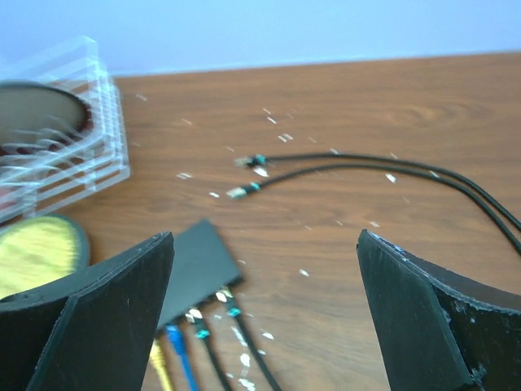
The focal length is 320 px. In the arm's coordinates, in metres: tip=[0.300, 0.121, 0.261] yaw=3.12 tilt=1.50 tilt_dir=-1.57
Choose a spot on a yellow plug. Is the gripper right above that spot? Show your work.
Yellow plug: at (159, 366)
Where the gripper would land: (313, 347)
Offset right in the image ~ -0.172 m
Offset up in the image ~ -0.016 m
Image right, in the arm's axes = (cos(yaw), sin(yaw)) = (cos(3.12), sin(3.12)) = (-1.000, 0.022)
Image up, in the arm's axes = (-sin(yaw), cos(yaw)) = (-0.022, -1.000)
Move = offset right * image right + offset up * image up = -0.172 * (-1.000, 0.022) + (-0.016) * (-0.022, -1.000) = (0.172, 0.012) m
New position = tip + move = (0.300, 0.121) + (0.172, 0.012) = (0.472, 0.133) m
Distance to move = sqrt(0.172**2 + 0.012**2) = 0.172 m
Lined up (within 0.02 m)? 0.172 >= 0.02, so no
